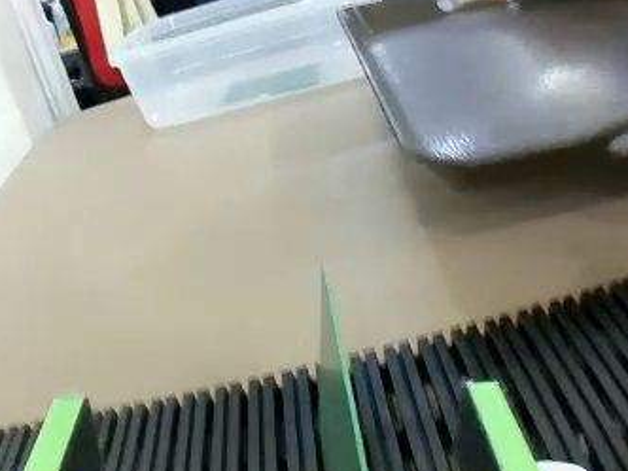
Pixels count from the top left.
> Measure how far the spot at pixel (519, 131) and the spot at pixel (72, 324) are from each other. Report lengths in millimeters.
310 millimetres
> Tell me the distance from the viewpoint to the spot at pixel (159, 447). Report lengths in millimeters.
280 millimetres
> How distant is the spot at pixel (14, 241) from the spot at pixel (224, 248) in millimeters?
241 millimetres
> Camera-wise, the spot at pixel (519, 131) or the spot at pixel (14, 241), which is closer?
the spot at pixel (519, 131)
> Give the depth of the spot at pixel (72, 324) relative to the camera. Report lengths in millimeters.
432 millimetres
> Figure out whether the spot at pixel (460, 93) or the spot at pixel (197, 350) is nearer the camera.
the spot at pixel (197, 350)
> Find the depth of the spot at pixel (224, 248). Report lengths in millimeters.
475 millimetres
